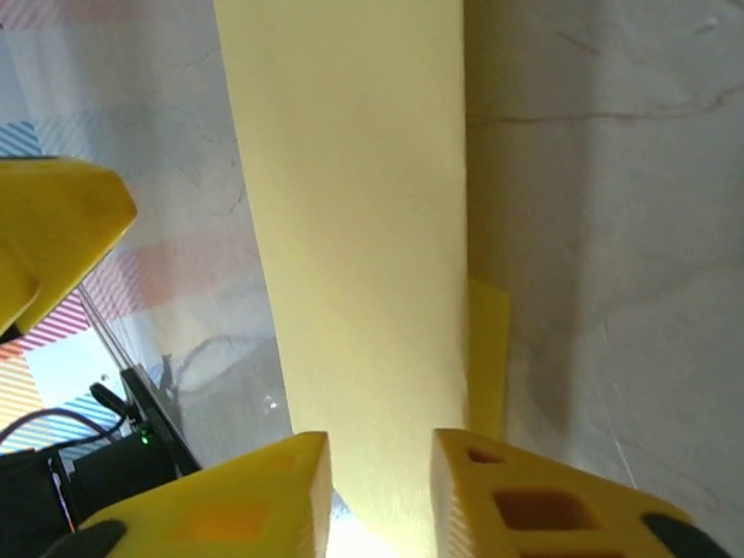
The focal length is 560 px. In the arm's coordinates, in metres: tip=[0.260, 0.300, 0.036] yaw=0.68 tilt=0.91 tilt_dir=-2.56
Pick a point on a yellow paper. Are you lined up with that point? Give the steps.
Yellow paper: pixel (337, 2)
Where the gripper would land if it went straight down: (480, 402)
Error right in the picture ≈ -0.035 m
Error up in the picture ≈ 0.072 m
Picture right, in the arm's axes = (cos(yaw), sin(yaw)) = (cos(0.68), sin(0.68)) = (0.778, 0.629)
Picture up, in the arm's axes = (-sin(yaw), cos(yaw)) = (-0.629, 0.778)
Move = error right × picture right + error up × picture up = -0.035 × (0.778, 0.629) + 0.072 × (-0.629, 0.778) = (-0.073, 0.034) m
Target = tip + move = (0.260, 0.300) + (-0.073, 0.034) = (0.187, 0.334) m
Length of the move = √((-0.073)² + 0.034²) = 0.081 m
Lined up (within 0.02 m)? 0.081 ≥ 0.02, so no
